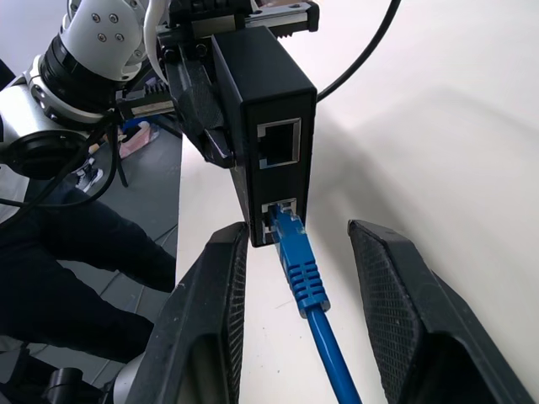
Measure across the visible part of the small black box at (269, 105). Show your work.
True size ≈ 6.1 cm
Endpoints: (257, 27), (285, 204)
Apparent size = √((285 - 257)² + (204 - 27)²) = 179 px
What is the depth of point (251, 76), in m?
0.094
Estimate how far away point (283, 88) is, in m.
0.089
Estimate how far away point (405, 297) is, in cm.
6.3
